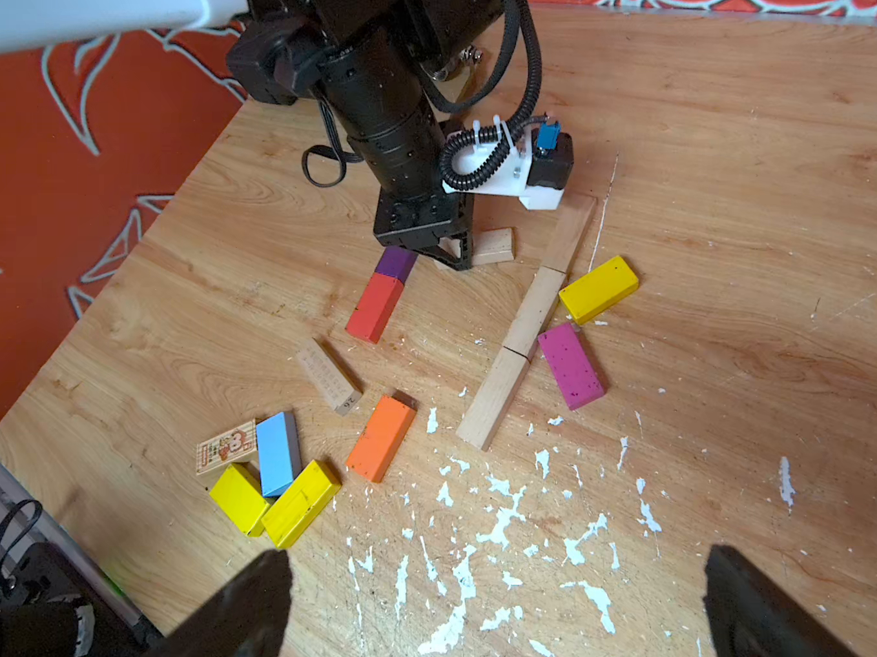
1. Tell me whether the magenta block @ x=571, y=366 is left or right of the purple block @ x=394, y=262 in the image.
right
2. In this wrist-camera shot, is the red block @ x=374, y=306 to the right or the left of the yellow block @ x=597, y=288?
left
3. Express, in the camera's frame, the shift needed to bring the red block @ x=374, y=306 to the location of the plain wood block @ x=493, y=244: left/right, up/down, forward/back. Answer in cm.
11.2 right, 5.4 up and 0.0 forward
4. To put the purple block @ x=394, y=262 at the magenta block @ x=571, y=366, which way in the frame must it move? Answer with up or down.
down
5. Does pushing the gripper 10 centimeters ahead make its fingertips undershoot the purple block @ x=394, y=262? True or false?
true
